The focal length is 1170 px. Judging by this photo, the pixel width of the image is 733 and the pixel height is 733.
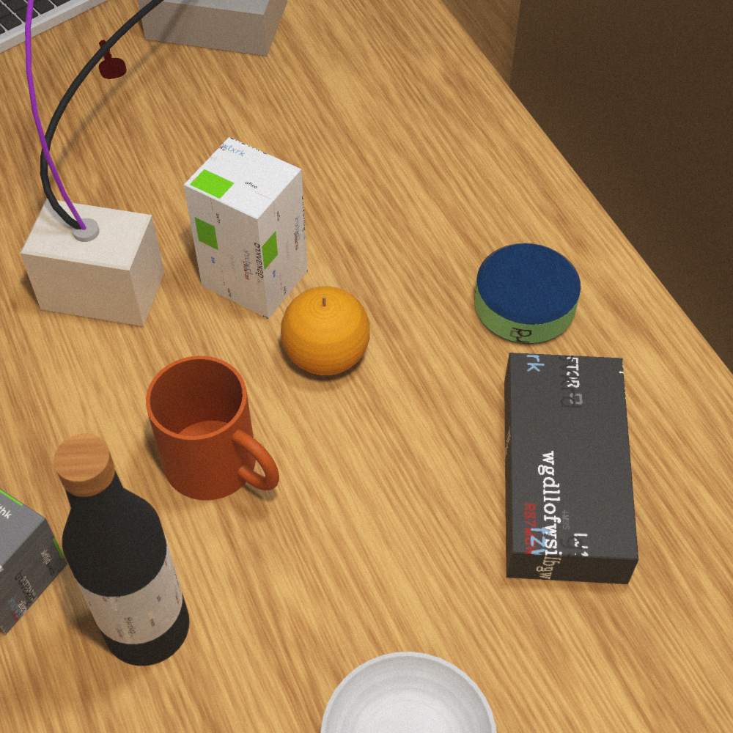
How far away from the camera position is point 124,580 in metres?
0.697

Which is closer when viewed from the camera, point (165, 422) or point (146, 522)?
point (146, 522)

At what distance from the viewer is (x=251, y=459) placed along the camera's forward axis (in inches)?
34.70

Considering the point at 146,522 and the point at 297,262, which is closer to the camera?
the point at 146,522

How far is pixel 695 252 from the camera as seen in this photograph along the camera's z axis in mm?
1568

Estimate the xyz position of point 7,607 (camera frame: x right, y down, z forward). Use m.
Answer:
(-0.245, 0.165, 0.802)

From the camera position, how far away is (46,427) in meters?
0.917

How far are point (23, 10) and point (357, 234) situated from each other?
1.440ft

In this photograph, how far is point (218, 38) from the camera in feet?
3.795

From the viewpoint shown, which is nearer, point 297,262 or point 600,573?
point 600,573

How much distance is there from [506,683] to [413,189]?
1.515ft

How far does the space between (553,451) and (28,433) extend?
15.91 inches

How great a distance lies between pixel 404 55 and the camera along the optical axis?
1166mm

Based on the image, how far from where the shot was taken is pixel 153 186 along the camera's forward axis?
106.4 cm

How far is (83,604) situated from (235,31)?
59.0 cm

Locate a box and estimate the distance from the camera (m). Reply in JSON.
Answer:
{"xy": [568, 470], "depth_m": 0.848}

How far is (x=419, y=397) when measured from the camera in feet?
3.061

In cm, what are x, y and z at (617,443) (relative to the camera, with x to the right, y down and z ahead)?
(18.4, 5.6, 86.1)
